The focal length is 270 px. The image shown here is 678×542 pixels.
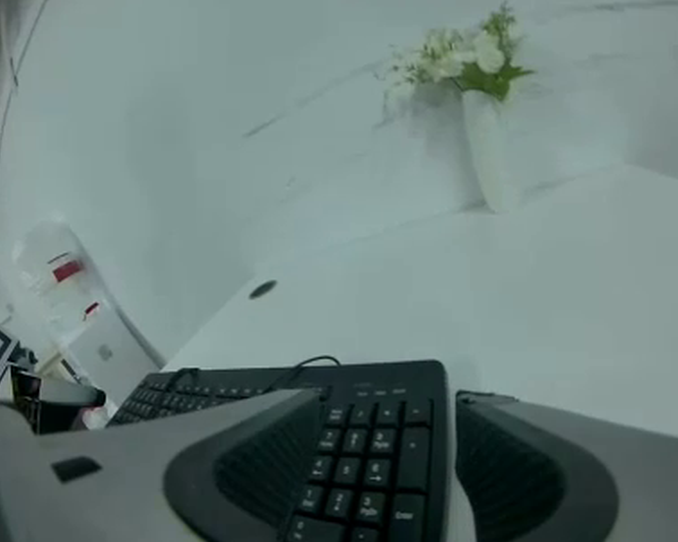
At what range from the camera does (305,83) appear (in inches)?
18.18

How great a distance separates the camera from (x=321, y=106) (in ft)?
1.56

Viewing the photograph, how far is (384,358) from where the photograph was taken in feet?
0.85

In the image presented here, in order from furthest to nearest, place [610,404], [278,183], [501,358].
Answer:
[278,183]
[501,358]
[610,404]

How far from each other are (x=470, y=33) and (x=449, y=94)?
0.12 m

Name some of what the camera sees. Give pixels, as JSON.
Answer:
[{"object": "keyboard", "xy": [370, 462]}]

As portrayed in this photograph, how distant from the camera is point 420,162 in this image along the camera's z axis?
0.47 meters

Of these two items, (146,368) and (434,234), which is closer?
(434,234)

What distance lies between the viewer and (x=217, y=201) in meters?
0.66

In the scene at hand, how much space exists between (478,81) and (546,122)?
18.0 centimetres

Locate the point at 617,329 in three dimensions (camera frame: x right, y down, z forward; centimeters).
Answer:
(21.6, 5.0, 14.4)

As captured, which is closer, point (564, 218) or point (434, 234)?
point (564, 218)

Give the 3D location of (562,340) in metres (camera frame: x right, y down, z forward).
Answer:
(0.177, 0.059, 0.171)

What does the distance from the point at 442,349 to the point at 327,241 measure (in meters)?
0.42

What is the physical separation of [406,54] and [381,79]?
6.3 centimetres

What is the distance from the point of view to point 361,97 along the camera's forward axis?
17.53 inches

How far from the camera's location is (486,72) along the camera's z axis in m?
0.28

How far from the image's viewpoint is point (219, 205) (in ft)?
2.16
